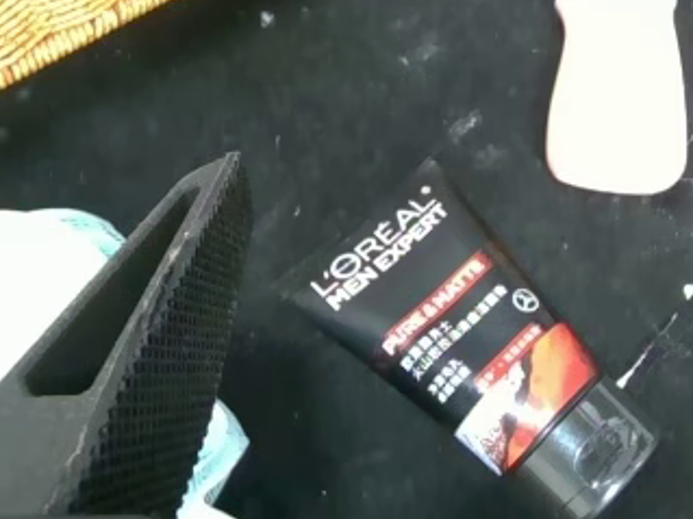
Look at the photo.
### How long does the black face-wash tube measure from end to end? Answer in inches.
4.8 inches

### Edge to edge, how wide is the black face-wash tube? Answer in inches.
2.0 inches

